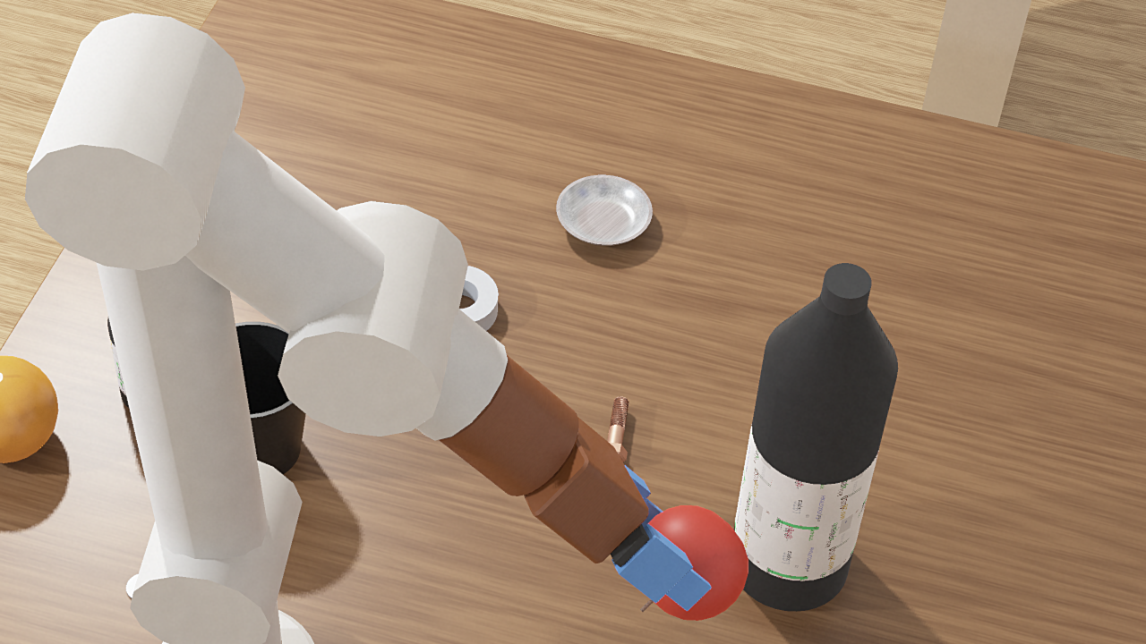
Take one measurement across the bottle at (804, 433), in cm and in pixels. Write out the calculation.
Actual size ≈ 8.6 cm
Edges: (752, 421), (878, 451)
Size in the image = √((878 − 752)² + (451 − 421)²) = 130 px
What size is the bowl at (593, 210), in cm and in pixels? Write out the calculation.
Actual size ≈ 7.9 cm
Edges: (557, 210), (652, 210)
Size in the image = 652 − 557 = 95 px
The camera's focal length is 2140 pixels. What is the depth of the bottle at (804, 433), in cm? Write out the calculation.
Depth = focal length × actual size ÷ size in the image = 2140 × 8.6 ÷ 130 = 141.6 cm
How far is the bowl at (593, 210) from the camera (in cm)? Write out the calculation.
Depth = focal length × actual size ÷ size in the image = 2140 × 7.9 ÷ 95 = 178.0 cm
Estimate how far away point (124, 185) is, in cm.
102.9
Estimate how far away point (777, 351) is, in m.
1.385
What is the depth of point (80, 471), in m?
1.601
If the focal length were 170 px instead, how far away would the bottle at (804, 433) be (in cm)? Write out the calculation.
Depth = focal length × actual size ÷ size in the image = 170 × 8.6 ÷ 130 = 11.2 cm
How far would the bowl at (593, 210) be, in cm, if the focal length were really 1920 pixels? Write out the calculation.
Depth = focal length × actual size ÷ size in the image = 1920 × 7.9 ÷ 95 = 159.7 cm
